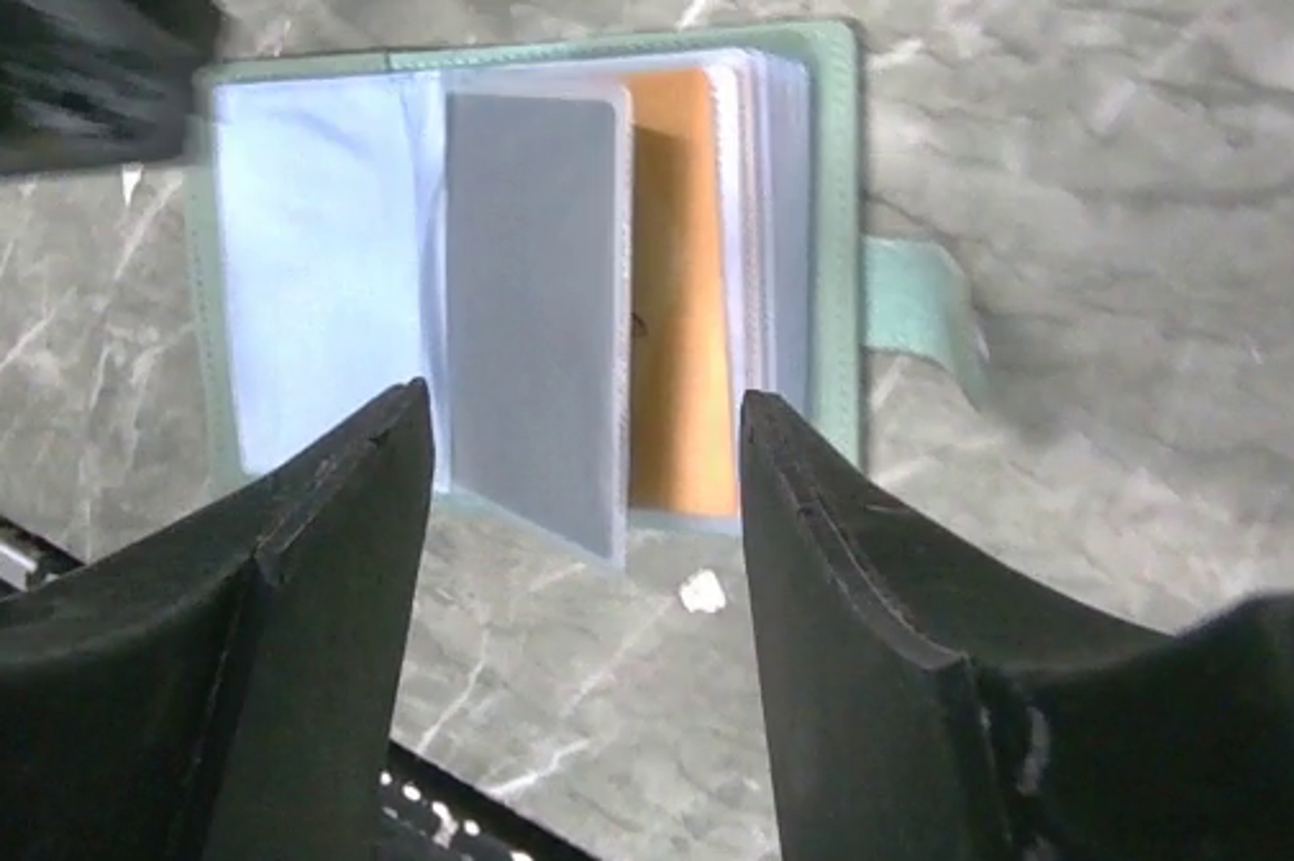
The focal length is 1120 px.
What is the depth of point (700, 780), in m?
0.243
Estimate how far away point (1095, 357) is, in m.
0.204
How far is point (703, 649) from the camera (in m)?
0.240
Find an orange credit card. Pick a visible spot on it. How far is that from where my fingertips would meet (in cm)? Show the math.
Where the fingertips would meet: pixel (579, 411), depth ≈ 14.9 cm
Orange credit card: pixel (680, 316), depth ≈ 21.4 cm
Ahead = object depth - fingertip depth = 21.4 - 14.9 = 6.5 cm
Right of the fingertips ≈ 1.7 cm
Down from the fingertips ≈ -1.0 cm
Distance = sqrt(ahead^2 + right^2 + down^2) = sqrt(6.5^2 + 1.7^2 + (-1.0)^2) = 6.8 cm
